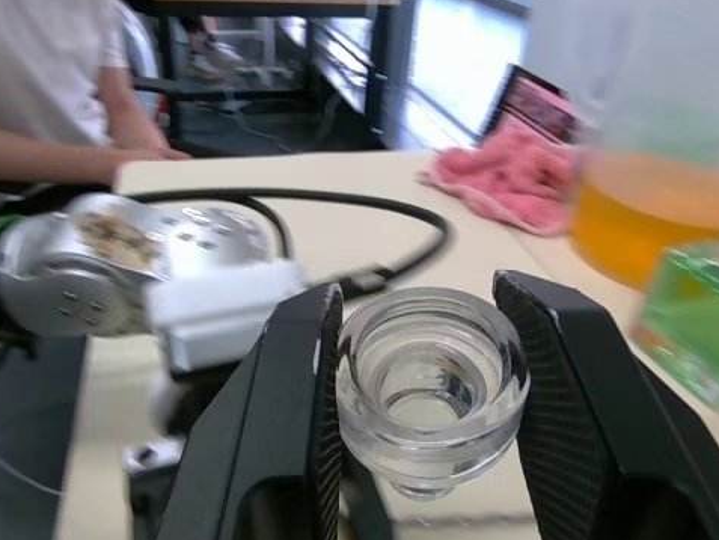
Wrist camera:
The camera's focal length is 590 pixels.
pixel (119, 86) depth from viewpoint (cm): 112.8
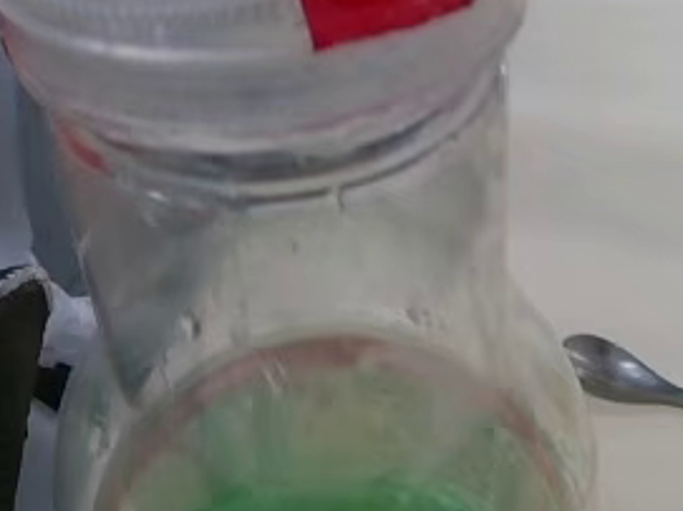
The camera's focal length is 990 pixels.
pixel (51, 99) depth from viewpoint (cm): 7.1
